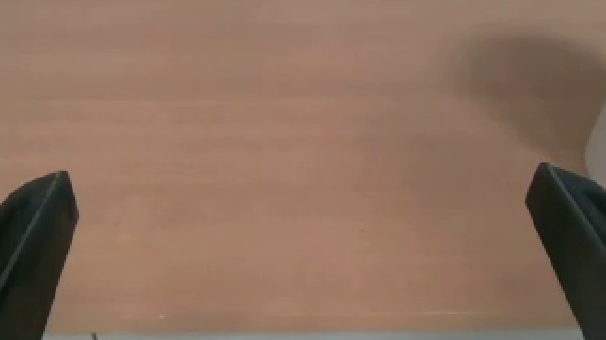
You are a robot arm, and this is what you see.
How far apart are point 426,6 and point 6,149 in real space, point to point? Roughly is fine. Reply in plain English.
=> About 472 millimetres apart.
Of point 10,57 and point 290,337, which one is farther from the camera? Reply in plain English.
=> Farther: point 10,57
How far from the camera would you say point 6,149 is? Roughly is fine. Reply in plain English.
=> The depth is 480 millimetres.
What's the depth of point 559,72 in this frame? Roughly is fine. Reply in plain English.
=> That's 605 millimetres.
